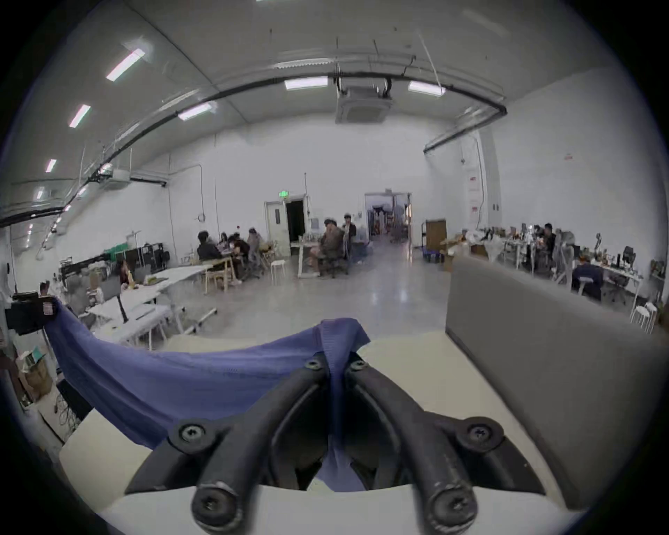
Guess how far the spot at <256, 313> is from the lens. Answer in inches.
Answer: 104.5 in
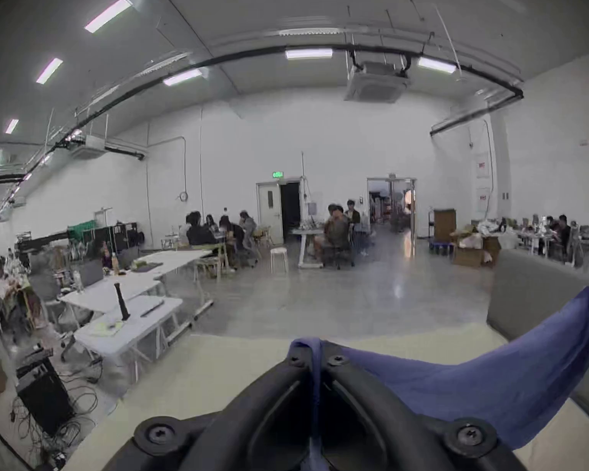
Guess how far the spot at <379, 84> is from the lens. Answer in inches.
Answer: 114.7 in
